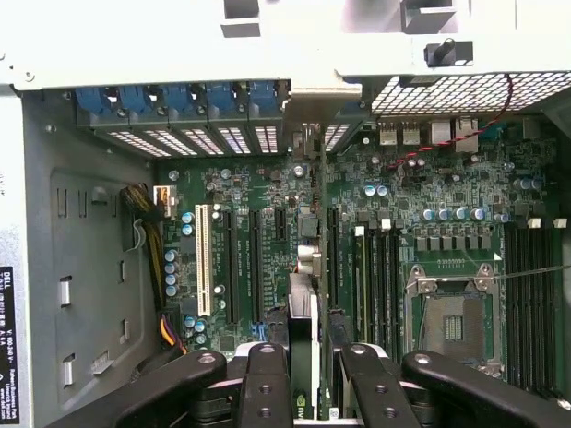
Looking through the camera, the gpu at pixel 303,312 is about 13.8 cm away.
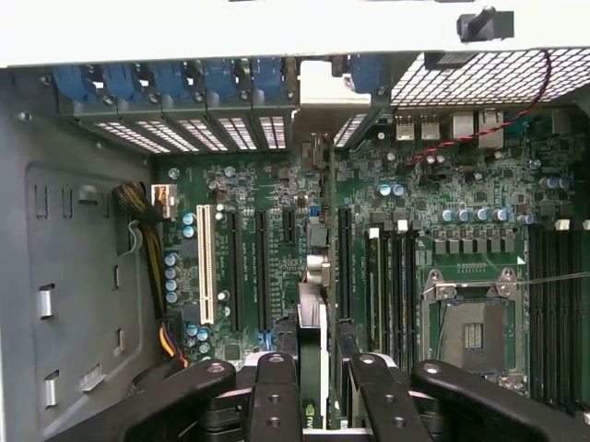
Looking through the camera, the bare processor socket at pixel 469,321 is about 27.2 cm away.
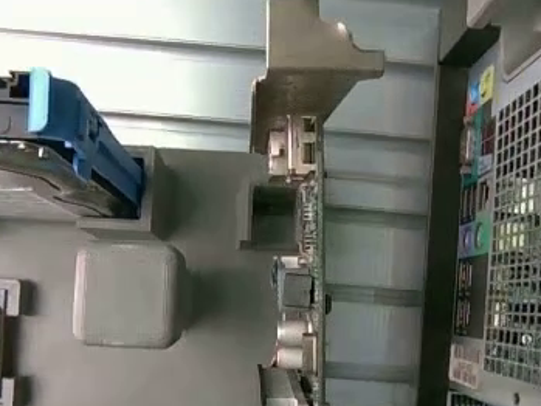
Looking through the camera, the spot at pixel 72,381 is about 29.4 cm away.
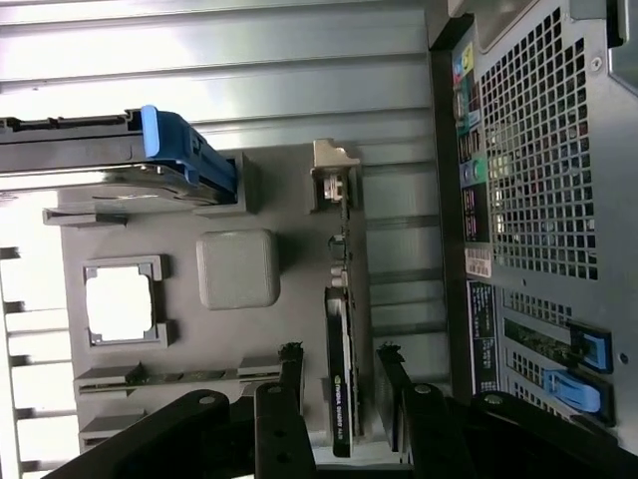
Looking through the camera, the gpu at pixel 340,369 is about 21.1 cm away.
